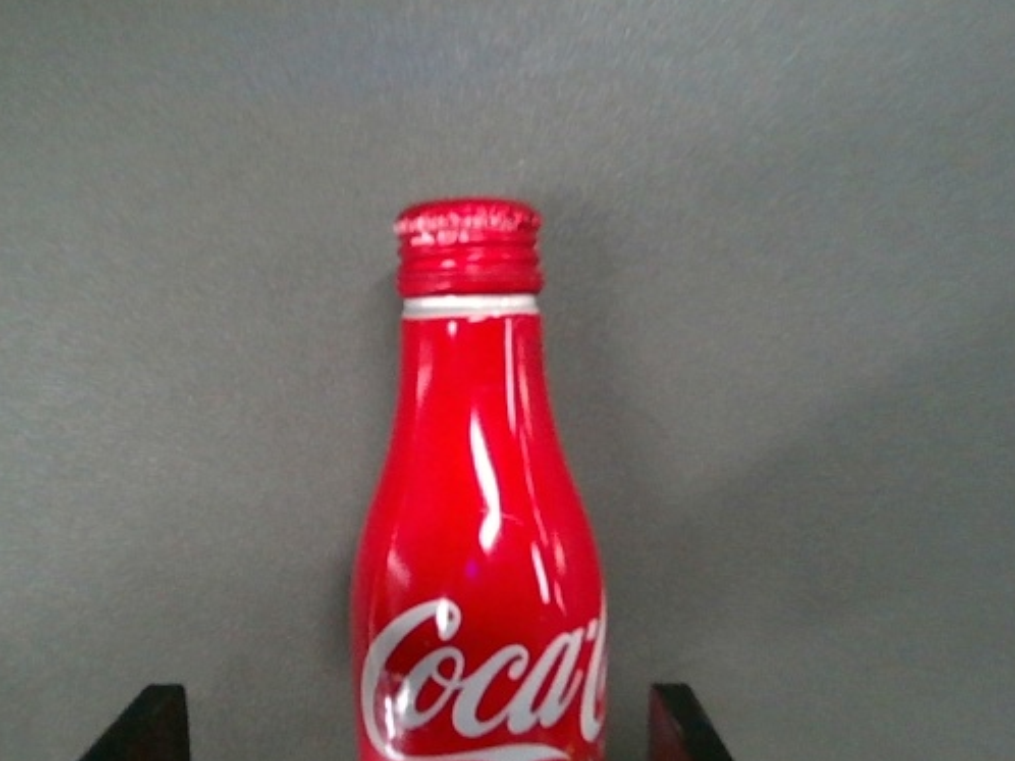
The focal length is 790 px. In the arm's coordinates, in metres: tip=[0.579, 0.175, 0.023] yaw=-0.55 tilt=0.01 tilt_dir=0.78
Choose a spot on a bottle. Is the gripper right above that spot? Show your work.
Bottle: pixel (475, 590)
Spot straight below the gripper: (410, 699)
Gap right in the image ≈ 0.013 m
Gap up in the image ≈ 0.026 m
Image right, in the arm's axes = (cos(yaw), sin(yaw)) = (cos(-0.55), sin(-0.55)) = (0.853, -0.523)
Image up, in the arm's axes = (-sin(yaw), cos(yaw)) = (0.523, 0.853)
Move = gap right * image right + gap up * image up = 0.013 * (0.853, -0.523) + 0.026 * (0.523, 0.853) = (0.025, 0.015) m
Goal = tip + move = (0.579, 0.175) + (0.025, 0.015) = (0.604, 0.190) m
Distance to move = sqrt(0.025^2 + 0.015^2) = 0.029 m
Lined up (within 0.02 m)? 0.029 >= 0.02, so no
